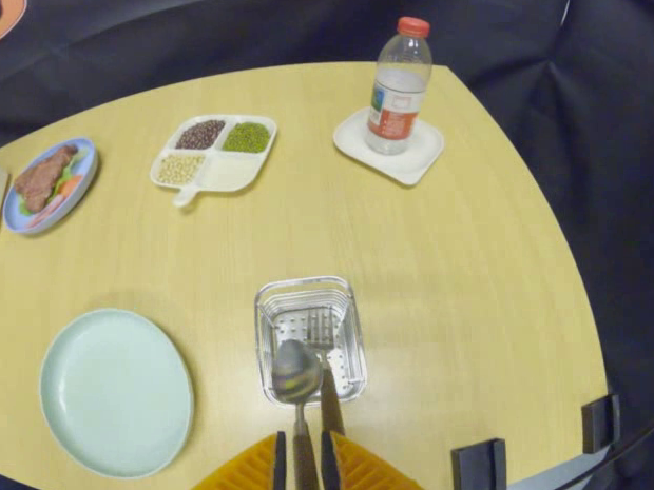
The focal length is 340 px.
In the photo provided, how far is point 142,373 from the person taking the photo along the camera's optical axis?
11.57 inches

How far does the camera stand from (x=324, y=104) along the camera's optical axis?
531 millimetres

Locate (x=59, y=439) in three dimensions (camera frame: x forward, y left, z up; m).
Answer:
(0.222, 0.300, -0.233)

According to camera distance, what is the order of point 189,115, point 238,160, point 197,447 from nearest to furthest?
point 197,447
point 238,160
point 189,115

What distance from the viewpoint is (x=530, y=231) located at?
401 millimetres

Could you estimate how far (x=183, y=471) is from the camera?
0.243m

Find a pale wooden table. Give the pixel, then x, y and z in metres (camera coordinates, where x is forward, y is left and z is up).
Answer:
(450,252), at (0.382, -0.145, -0.007)

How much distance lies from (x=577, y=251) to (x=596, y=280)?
11.4cm

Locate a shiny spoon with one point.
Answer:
(297,373)

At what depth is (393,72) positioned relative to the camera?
1.068 feet

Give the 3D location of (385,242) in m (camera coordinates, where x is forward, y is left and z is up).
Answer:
(0.387, -0.067, 0.004)

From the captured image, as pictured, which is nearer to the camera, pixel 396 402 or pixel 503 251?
pixel 396 402

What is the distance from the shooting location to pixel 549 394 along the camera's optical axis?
0.943 ft

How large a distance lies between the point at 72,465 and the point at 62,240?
35.7 centimetres

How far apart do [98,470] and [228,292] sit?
0.928ft

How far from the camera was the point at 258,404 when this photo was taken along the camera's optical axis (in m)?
0.290

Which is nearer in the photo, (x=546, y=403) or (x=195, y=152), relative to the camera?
(x=546, y=403)

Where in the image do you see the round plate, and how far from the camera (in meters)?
[115, 391], 0.281 meters

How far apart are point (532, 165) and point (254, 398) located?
1033 millimetres

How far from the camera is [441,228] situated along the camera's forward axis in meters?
0.400
